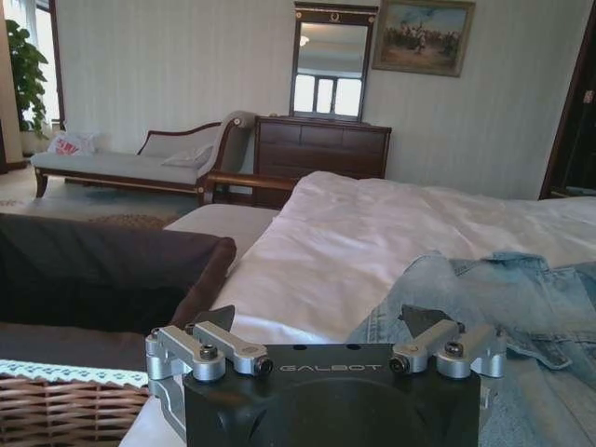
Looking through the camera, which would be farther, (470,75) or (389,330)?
(470,75)

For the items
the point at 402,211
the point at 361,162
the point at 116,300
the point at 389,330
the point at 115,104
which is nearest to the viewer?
the point at 389,330

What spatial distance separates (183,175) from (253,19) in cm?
164.5

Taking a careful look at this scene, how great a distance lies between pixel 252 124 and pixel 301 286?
9.388 ft

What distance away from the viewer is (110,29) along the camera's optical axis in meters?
3.571

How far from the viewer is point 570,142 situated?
3312 millimetres

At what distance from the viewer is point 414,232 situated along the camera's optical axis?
0.858m

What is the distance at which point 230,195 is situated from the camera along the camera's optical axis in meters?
3.798

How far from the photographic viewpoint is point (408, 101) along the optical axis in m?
3.493

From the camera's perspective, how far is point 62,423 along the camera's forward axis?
1.151 ft

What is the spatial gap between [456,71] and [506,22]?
0.554m

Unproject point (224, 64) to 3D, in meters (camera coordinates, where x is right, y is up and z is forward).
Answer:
(-0.723, 1.584, 3.557)

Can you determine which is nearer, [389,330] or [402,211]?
[389,330]

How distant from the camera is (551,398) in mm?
348

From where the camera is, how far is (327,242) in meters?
0.741

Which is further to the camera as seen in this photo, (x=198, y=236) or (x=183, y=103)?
(x=183, y=103)

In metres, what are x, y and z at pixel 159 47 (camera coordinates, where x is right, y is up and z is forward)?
(-1.365, 1.768, 3.571)

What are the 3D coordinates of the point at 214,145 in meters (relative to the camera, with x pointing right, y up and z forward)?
(-0.698, 0.676, 3.031)

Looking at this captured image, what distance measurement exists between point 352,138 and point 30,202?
110.86 inches

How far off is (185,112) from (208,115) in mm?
233

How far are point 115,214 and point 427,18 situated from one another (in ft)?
10.552

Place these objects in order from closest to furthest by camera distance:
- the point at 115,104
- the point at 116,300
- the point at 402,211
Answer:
the point at 116,300 < the point at 402,211 < the point at 115,104

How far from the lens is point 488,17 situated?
10.639ft
